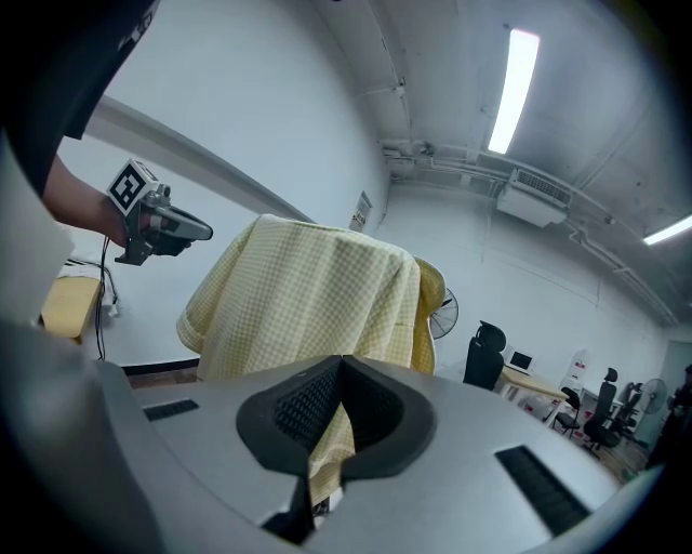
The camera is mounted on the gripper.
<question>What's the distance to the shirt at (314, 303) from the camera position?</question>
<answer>about 17 cm</answer>
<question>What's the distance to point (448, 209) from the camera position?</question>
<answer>about 235 cm</answer>
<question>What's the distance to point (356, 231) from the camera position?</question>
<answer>about 223 cm</answer>
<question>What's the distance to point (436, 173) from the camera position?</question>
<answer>about 228 cm</answer>
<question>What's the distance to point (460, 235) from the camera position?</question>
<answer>about 225 cm</answer>
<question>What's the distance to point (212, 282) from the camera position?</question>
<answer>about 24 cm</answer>
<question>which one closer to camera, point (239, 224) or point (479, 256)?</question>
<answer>point (239, 224)</answer>
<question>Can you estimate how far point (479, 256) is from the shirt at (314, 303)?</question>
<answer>about 285 cm</answer>
